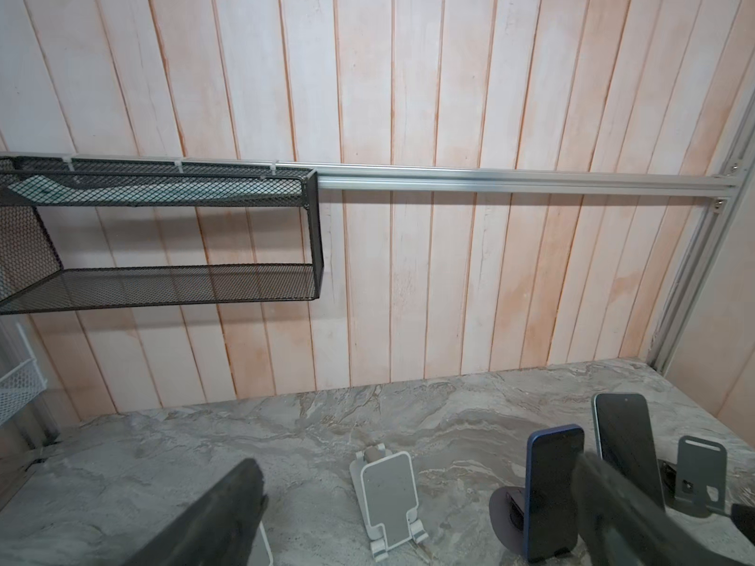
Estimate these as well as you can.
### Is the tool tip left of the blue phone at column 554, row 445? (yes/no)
yes

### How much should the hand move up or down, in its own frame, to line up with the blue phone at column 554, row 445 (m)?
Move the gripper 0.207 m down.

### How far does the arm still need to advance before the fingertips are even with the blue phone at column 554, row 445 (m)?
About 0.177 m along the axis.

